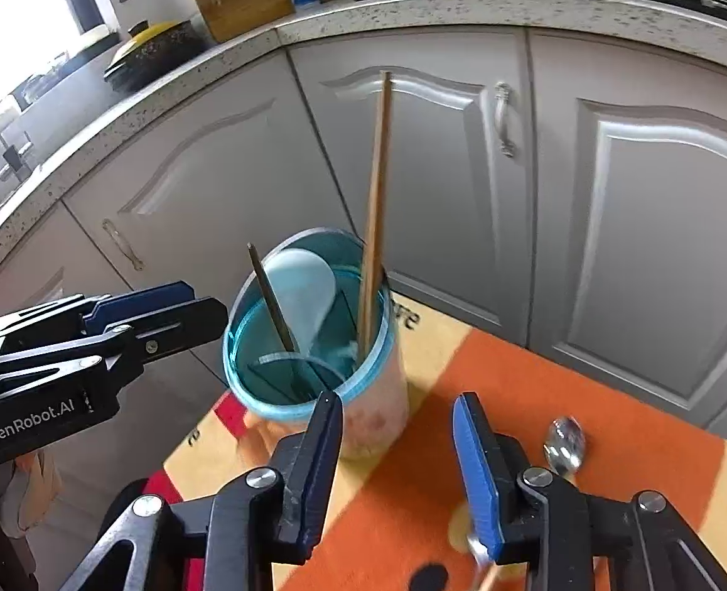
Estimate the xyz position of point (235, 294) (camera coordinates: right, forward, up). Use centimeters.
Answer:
(-26.0, 75.4, 0.3)

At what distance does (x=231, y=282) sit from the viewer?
29.09 inches

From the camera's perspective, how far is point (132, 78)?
68.1 centimetres

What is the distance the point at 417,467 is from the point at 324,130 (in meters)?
0.66

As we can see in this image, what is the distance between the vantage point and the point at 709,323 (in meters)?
0.40

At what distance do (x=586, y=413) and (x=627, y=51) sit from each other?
362mm

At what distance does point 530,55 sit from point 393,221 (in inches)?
18.99

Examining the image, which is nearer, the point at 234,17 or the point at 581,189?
the point at 581,189

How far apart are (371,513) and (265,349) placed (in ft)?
0.49

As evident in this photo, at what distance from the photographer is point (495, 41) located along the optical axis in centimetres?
37.1

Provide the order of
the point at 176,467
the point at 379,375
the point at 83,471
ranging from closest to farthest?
the point at 379,375 → the point at 176,467 → the point at 83,471

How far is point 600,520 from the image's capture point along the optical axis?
58 mm

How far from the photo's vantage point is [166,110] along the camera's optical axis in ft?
1.62

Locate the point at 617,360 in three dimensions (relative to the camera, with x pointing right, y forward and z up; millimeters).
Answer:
(477, 609, -120)

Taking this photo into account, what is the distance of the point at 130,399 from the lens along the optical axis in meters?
0.63

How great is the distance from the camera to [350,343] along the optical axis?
0.28m

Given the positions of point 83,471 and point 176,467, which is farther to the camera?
point 83,471

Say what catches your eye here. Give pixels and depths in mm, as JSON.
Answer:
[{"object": "blue-rimmed utensil holder", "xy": [318, 345], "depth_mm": 284}, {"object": "metal spoon", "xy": [563, 444], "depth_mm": 244}, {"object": "pale rice paddle", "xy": [299, 293], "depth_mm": 272}]
